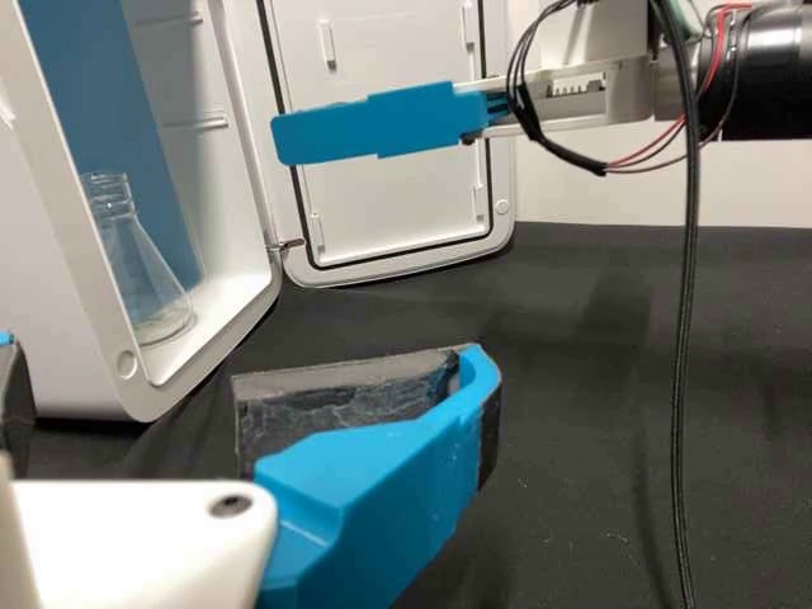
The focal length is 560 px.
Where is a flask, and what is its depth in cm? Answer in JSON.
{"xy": [133, 267], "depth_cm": 46.9}
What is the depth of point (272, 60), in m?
0.535
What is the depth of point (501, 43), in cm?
58.1
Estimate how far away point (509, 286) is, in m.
0.576
